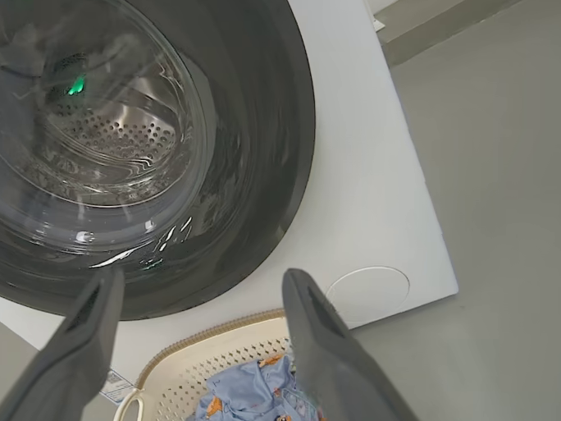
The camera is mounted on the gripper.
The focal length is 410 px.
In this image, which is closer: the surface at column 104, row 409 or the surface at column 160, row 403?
The surface at column 160, row 403

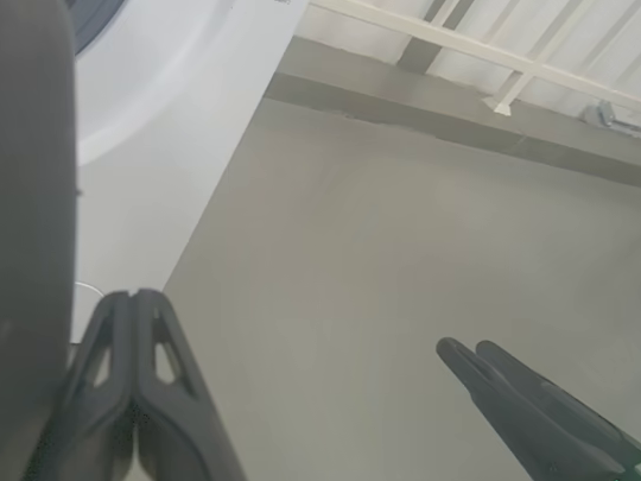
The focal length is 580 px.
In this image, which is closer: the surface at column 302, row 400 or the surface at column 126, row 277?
The surface at column 126, row 277

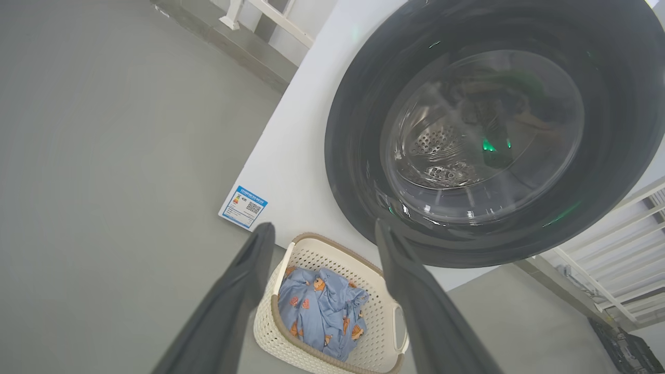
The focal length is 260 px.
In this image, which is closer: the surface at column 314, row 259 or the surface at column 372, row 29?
The surface at column 372, row 29

